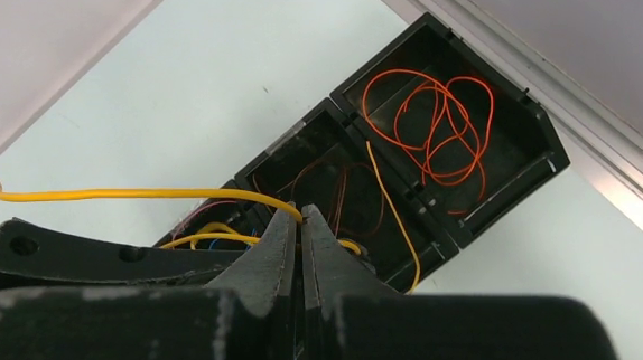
Q1. Because of the black plastic compartment tray at (525, 154), which side of the frame is the safe lane, right or left?
A1. Left

Q2. To drag the black plastic compartment tray at (525, 154) away from the centre of the photo, which way should it be pulled, left or right?
A2. Right

